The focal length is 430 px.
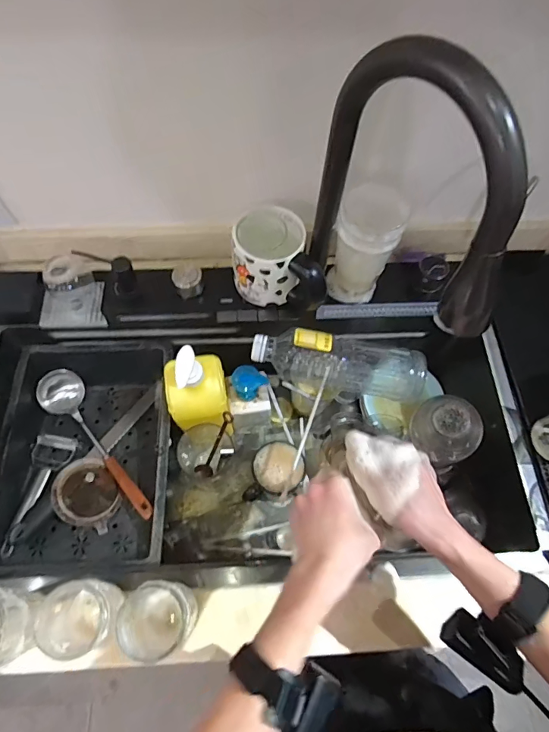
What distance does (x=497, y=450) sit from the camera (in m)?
0.635

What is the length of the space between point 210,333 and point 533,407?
0.496m

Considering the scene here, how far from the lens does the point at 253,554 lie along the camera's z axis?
689 mm

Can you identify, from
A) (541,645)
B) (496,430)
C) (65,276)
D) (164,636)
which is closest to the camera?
(541,645)

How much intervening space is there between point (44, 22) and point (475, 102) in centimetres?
79.3

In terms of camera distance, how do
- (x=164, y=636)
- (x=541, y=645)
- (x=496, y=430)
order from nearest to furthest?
(x=541, y=645) < (x=164, y=636) < (x=496, y=430)

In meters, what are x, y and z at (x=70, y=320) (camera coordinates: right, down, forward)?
(-0.302, -0.068, 0.639)

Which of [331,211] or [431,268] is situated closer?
[331,211]

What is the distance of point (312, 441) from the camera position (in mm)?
800

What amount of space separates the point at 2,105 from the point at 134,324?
1.578 ft

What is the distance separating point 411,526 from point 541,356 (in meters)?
0.403

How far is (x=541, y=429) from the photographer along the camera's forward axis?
1.960 feet

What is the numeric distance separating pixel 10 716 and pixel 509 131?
1.466m

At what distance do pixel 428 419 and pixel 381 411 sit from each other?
9.68 inches

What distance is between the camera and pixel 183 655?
1.532 feet

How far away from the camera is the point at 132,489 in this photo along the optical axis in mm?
612

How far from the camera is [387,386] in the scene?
0.653 m

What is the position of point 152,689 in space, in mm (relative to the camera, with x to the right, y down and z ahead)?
(-319, 842, 1124)

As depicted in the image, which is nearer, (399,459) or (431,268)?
(399,459)

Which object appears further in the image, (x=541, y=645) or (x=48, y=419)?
(x=48, y=419)

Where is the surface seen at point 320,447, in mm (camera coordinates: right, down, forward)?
(84, 150, 793)

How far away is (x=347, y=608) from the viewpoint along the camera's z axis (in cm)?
50.5

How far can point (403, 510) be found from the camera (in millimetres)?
407
